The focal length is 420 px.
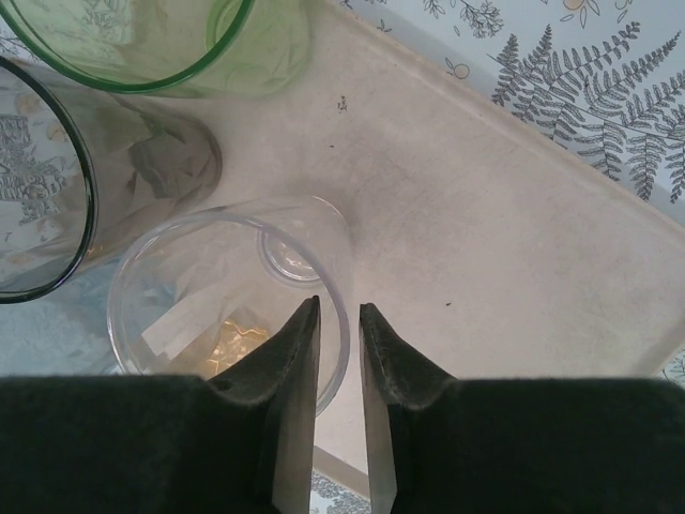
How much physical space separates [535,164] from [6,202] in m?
0.35

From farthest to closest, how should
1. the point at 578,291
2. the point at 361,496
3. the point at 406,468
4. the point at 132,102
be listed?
the point at 361,496, the point at 578,291, the point at 132,102, the point at 406,468

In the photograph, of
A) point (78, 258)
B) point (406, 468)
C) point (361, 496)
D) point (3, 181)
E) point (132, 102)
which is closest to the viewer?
point (406, 468)

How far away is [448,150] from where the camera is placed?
0.25 metres

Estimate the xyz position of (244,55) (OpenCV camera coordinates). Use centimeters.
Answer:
(-3.2, -6.4, 13.3)

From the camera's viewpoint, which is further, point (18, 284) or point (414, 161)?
point (414, 161)

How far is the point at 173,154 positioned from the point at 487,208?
0.582 ft

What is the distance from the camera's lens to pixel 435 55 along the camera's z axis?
23.8 centimetres

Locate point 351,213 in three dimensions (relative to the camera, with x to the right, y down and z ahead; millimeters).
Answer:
(4, -26, 264)

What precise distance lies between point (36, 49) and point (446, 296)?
9.17 inches

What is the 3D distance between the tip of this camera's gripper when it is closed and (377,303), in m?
0.13

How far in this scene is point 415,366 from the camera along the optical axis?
8.7 centimetres

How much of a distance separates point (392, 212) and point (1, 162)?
0.871ft

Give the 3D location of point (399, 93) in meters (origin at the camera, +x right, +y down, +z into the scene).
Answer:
(0.032, -0.094, 0.243)

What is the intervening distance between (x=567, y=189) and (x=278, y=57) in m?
0.18

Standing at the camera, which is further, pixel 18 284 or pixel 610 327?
pixel 610 327

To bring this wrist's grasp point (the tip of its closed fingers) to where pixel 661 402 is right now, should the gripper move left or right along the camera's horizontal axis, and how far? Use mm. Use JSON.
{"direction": "right", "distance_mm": 28}

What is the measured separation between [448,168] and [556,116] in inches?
2.62

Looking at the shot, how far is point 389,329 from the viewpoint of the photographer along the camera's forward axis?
0.372 ft

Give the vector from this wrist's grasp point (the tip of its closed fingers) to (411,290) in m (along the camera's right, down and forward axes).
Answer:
(0.045, 0.004, 0.124)

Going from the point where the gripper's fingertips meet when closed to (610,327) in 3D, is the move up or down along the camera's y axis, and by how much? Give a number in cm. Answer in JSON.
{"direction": "down", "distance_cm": 2.7}

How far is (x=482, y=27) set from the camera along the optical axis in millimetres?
232

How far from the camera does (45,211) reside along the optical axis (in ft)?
0.95

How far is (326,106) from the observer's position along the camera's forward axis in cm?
24.9

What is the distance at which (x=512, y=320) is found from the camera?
272mm

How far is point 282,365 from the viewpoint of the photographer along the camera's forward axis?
8.7 cm

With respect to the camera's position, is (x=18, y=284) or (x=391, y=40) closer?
(x=18, y=284)
